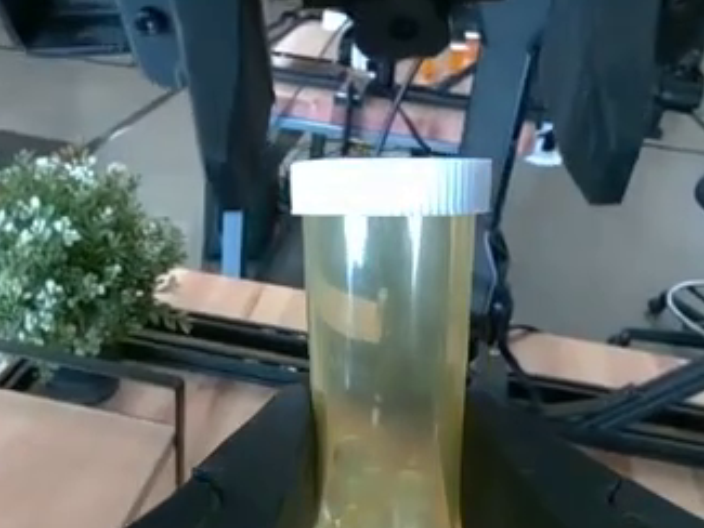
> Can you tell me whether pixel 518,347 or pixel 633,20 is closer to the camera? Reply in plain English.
Pixel 633,20, by the look of it.
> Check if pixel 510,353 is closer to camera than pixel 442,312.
no
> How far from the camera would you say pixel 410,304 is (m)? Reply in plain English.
Maybe 0.096 metres.
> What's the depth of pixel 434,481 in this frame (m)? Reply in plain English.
I'd estimate 0.100 metres.
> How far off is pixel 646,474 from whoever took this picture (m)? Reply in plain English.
It's 0.604 metres away.
